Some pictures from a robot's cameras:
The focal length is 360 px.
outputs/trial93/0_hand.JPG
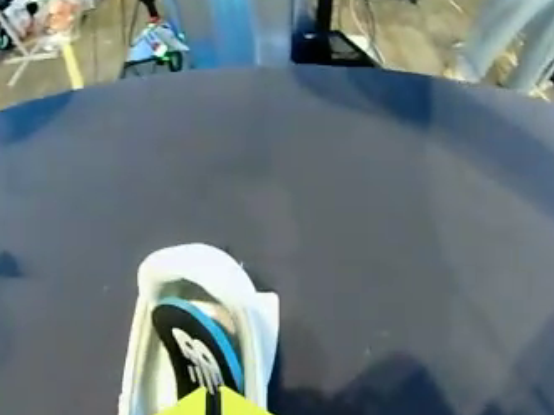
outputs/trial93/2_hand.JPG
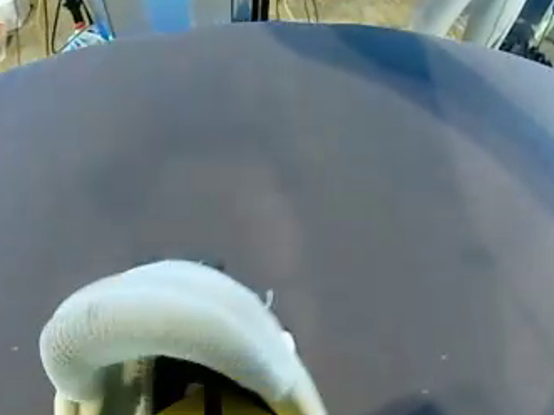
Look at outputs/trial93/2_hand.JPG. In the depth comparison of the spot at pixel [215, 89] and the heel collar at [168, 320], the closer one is the heel collar at [168, 320].
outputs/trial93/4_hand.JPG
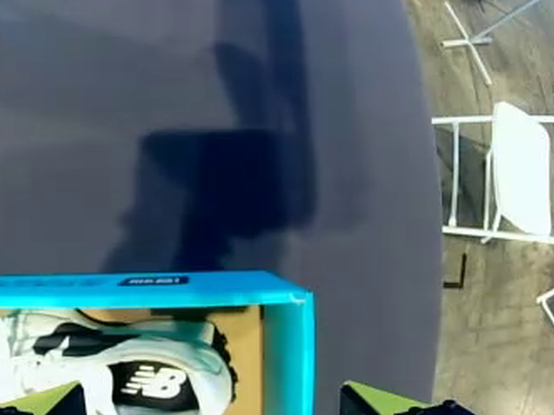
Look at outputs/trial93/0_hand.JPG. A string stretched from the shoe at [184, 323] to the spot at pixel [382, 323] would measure 168 millimetres.
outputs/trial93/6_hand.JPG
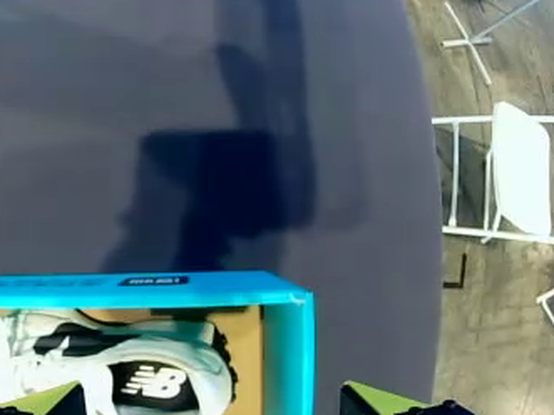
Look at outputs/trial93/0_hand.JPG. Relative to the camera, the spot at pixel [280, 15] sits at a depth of 645 millimetres.
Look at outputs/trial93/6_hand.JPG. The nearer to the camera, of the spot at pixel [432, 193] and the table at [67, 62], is the table at [67, 62].
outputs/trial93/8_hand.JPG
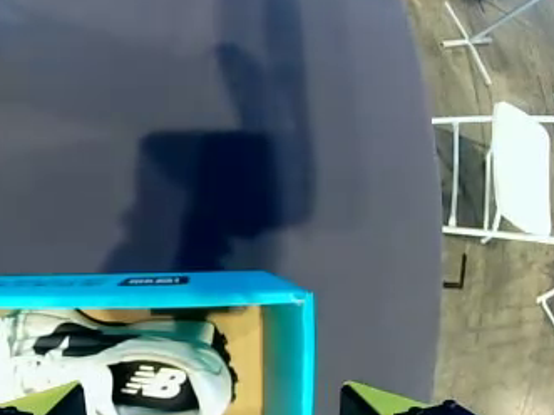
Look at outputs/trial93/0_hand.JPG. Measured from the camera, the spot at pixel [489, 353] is 248 millimetres away.
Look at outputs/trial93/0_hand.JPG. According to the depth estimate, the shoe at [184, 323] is 157 millimetres from the camera.
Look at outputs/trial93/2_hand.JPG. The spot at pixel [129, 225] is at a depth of 180 millimetres.
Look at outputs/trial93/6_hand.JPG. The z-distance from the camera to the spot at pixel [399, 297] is 401 millimetres.
